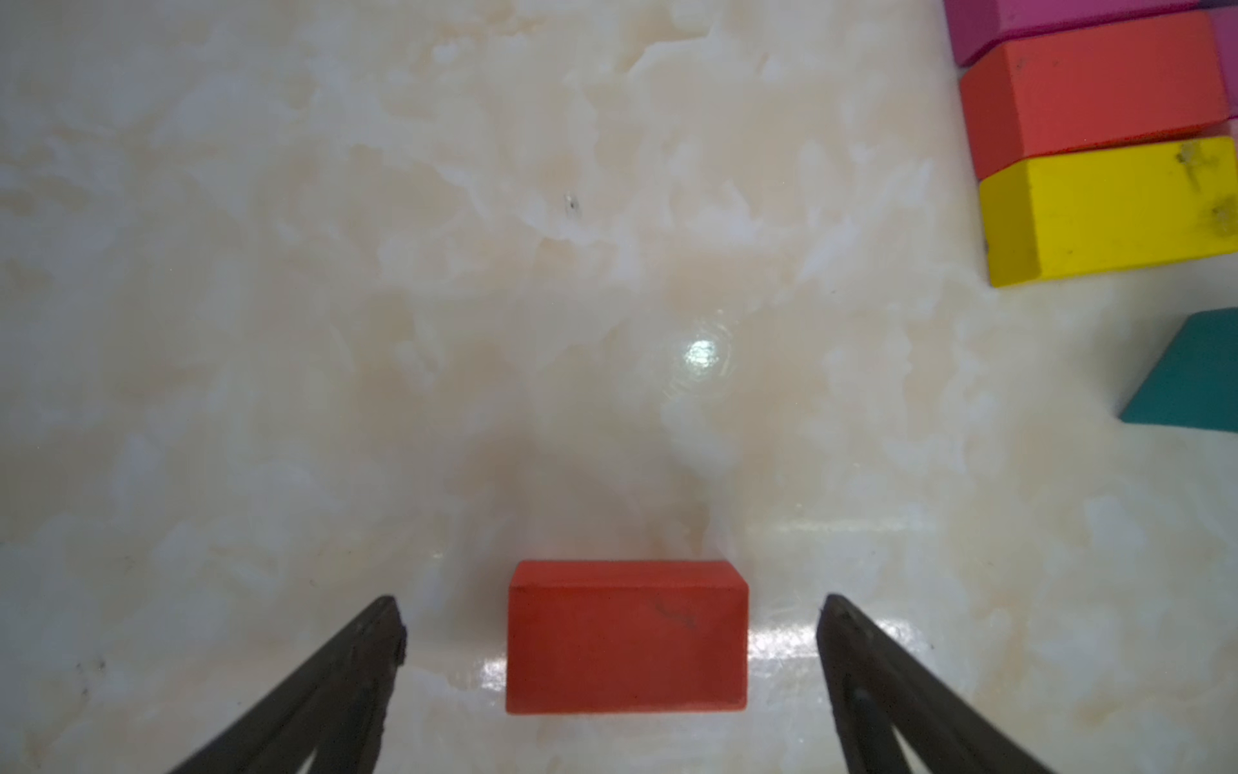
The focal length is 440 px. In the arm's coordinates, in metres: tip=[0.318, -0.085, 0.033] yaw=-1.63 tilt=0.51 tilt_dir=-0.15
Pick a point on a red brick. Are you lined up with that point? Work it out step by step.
Red brick: pixel (626, 636)
Spot straight below the gripper: (611, 598)
Offset right in the picture ≈ 0.004 m
Offset up in the picture ≈ -0.009 m
Picture right, in the arm's axes = (cos(yaw), sin(yaw)) = (cos(-1.63), sin(-1.63)) = (-0.059, -0.998)
Picture up, in the arm's axes = (-sin(yaw), cos(yaw)) = (0.998, -0.059)
Move = offset right × picture right + offset up × picture up = 0.004 × (-0.059, -0.998) + (-0.009) × (0.998, -0.059) = (-0.009, -0.003) m
New position = tip + move = (0.318, -0.085) + (-0.009, -0.003) = (0.309, -0.088) m
Distance to move = √((-0.009)² + (-0.003)²) = 0.009 m
Lined up (within 0.02 m)? 0.009 < 0.02, so yes
